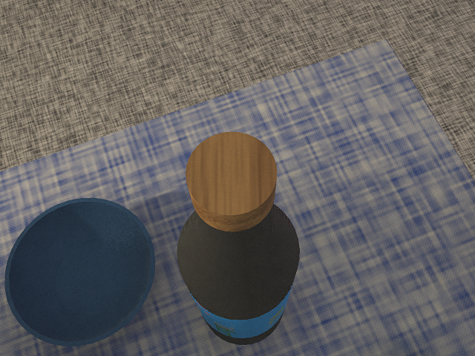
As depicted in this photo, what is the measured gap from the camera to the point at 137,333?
0.379m

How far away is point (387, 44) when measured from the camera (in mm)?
473

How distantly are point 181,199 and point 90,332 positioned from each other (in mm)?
119

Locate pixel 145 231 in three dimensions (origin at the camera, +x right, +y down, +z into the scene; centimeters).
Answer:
(-6.5, 3.8, 37.3)

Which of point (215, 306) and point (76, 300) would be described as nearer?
point (215, 306)

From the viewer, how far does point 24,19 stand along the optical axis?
1.562m

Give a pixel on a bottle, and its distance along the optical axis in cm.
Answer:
(237, 239), 19.3 cm

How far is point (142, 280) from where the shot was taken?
37.8 cm

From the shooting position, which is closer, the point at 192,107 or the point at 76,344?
the point at 76,344

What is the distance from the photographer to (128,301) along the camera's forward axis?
0.378 metres

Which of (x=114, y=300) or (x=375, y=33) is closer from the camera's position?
(x=114, y=300)

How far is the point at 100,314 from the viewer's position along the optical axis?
0.380m

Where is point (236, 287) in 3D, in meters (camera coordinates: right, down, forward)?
(0.000, 0.048, 0.231)

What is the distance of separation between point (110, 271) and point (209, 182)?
24.6cm

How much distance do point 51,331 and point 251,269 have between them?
0.199 meters

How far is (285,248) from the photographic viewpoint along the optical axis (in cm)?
23.7

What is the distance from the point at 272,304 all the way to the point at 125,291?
0.165 metres

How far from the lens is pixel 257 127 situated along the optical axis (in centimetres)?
44.3
